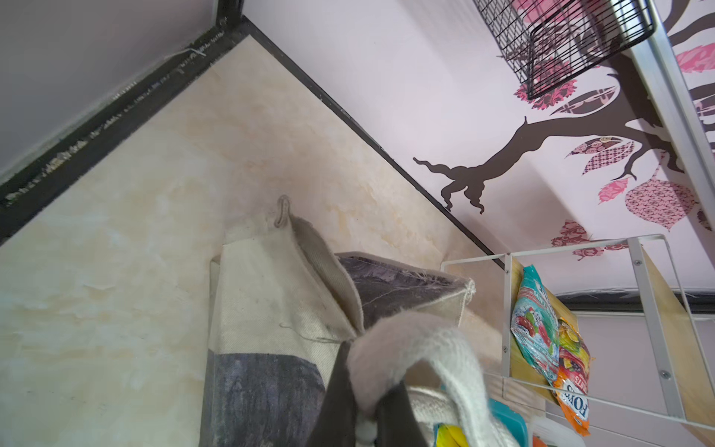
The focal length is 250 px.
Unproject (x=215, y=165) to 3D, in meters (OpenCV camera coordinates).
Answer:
(-0.218, -0.066, 0.373)

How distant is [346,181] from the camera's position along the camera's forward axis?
50.6 centimetres

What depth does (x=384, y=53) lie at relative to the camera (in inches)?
17.86

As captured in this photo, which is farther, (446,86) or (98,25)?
(446,86)

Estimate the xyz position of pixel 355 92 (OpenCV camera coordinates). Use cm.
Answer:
(-1.3, -23.9, 53.0)

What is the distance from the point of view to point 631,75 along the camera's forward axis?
1.196 feet

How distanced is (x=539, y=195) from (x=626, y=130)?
0.194 metres

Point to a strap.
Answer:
(406, 341)

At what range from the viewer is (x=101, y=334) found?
26.6cm

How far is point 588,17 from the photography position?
0.332 metres

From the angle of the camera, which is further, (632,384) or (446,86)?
(632,384)

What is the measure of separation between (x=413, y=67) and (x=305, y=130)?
0.746ft

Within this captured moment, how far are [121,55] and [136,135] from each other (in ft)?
0.352

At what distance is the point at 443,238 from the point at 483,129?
0.846ft

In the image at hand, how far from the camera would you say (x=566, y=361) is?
1.490 ft

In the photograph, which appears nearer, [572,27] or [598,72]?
[572,27]

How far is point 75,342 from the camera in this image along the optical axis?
255 millimetres

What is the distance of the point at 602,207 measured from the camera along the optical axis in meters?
0.560
